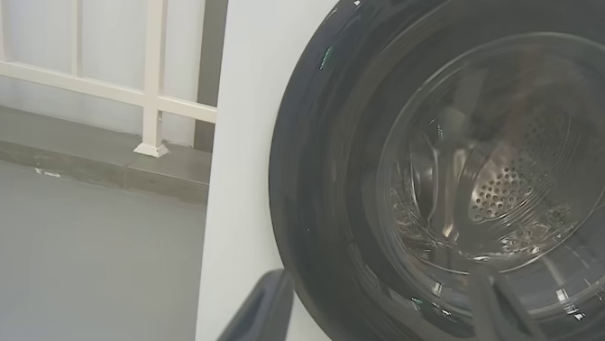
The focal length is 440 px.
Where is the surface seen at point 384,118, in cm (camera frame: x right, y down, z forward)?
(7.1, -4.5, 38.3)

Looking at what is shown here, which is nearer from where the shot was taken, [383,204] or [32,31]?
[383,204]

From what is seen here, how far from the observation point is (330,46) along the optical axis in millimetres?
340

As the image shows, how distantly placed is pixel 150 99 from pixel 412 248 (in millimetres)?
867

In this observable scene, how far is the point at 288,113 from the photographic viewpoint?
362 millimetres

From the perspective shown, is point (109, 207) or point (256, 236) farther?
point (109, 207)

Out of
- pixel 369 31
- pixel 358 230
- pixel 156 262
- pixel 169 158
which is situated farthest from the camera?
pixel 169 158

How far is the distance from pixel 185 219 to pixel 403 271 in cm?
76.4

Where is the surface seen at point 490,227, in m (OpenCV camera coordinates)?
(0.202, 0.062, 0.456)

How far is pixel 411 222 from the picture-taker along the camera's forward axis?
0.450m

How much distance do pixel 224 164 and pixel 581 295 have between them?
38.0cm

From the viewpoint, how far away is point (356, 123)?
1.235ft

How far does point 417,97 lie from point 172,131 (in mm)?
936

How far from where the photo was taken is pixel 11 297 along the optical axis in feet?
2.708

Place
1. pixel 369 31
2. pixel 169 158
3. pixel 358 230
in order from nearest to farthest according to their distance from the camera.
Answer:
pixel 369 31
pixel 358 230
pixel 169 158

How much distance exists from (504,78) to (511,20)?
58 millimetres

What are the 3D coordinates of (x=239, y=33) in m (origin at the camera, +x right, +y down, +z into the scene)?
(-0.048, -0.107, 0.373)

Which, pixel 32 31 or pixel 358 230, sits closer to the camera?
pixel 358 230

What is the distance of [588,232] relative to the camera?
0.432 m

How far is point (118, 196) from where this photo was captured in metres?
1.182

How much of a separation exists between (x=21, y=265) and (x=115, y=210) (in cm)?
24.7

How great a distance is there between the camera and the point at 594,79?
35.4cm

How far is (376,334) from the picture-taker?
0.433 metres
